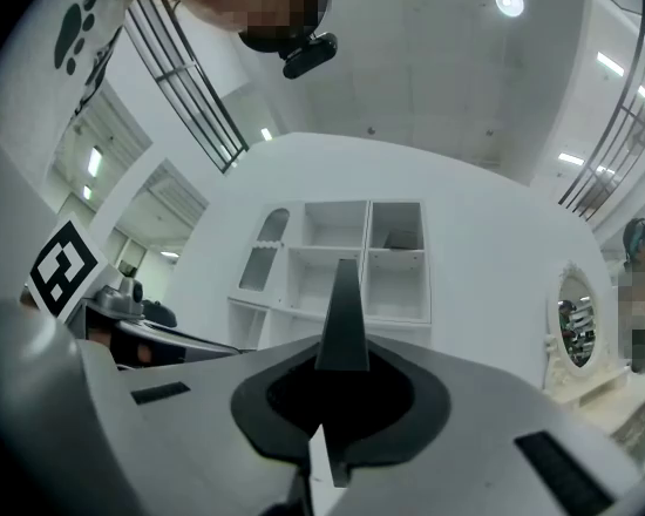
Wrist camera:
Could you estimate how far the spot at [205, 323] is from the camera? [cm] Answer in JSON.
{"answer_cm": 127.6}
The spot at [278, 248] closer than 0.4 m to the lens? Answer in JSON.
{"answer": false}
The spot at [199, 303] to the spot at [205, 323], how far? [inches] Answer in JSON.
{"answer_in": 8.5}
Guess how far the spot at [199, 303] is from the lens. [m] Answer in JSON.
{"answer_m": 1.395}
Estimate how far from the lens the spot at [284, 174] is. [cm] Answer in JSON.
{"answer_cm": 188.9}
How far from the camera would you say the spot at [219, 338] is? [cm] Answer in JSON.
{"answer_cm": 117.5}
